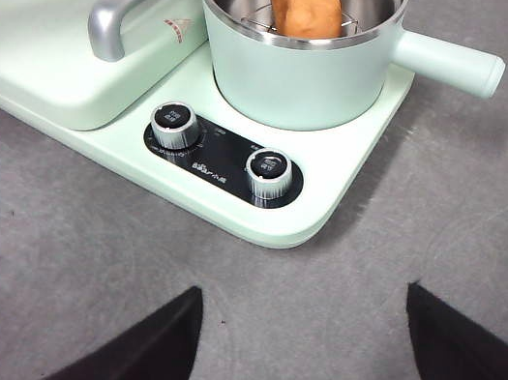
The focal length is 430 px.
(1) Straight-line distance, gripper fingertips to the orange-brown potato?
(1) 426 millimeters
(2) 684 millimeters
(3) 265 millimeters
(4) 165 millimeters
Solution: 3
